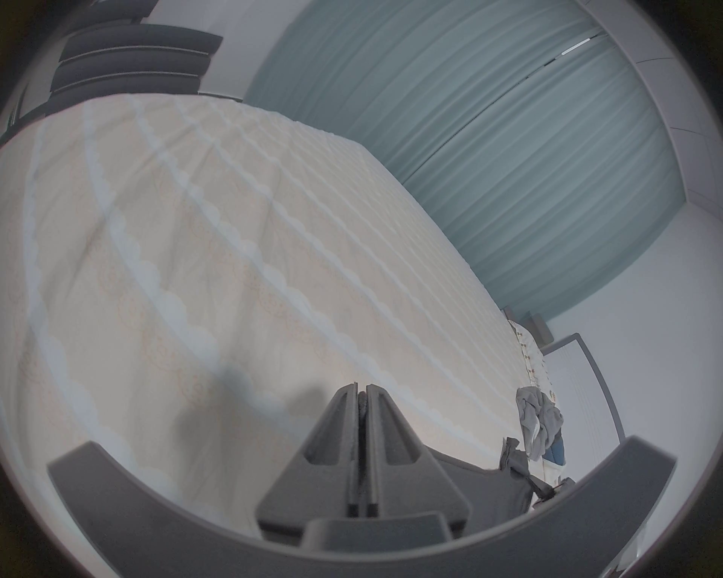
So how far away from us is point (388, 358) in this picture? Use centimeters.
19.8 cm.
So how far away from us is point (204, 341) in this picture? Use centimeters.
9.6 cm.
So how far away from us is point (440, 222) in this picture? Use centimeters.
120.8 cm.
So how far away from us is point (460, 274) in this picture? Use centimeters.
68.6 cm.
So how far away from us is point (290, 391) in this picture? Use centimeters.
11.8 cm.
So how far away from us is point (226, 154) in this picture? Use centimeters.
18.8 cm.
